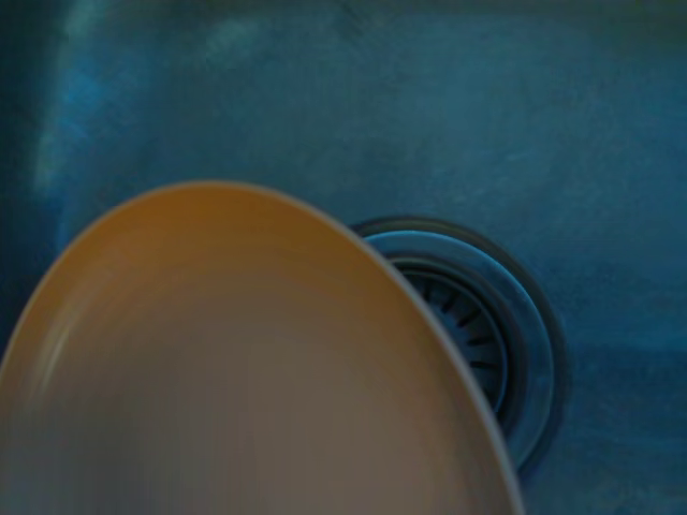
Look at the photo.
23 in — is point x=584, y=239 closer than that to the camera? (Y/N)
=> Y
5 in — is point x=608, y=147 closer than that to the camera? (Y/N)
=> N
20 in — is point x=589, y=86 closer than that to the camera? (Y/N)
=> Y
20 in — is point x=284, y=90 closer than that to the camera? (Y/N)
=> Y
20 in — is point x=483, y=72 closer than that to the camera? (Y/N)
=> Y
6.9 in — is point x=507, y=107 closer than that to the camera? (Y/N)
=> N
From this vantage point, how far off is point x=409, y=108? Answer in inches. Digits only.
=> 11.8
